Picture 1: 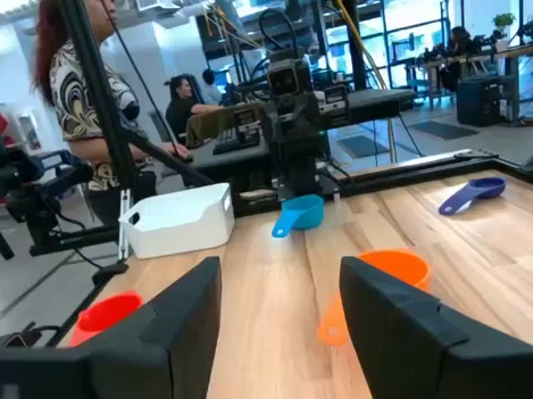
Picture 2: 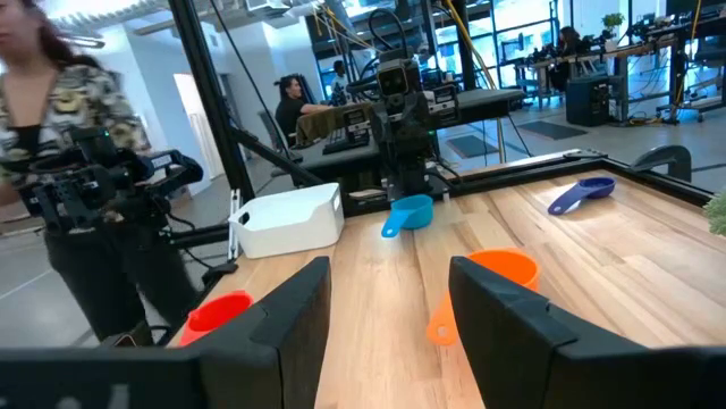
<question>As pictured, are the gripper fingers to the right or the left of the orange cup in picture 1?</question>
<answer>Left.</answer>
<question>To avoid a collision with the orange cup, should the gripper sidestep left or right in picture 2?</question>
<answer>Left.</answer>
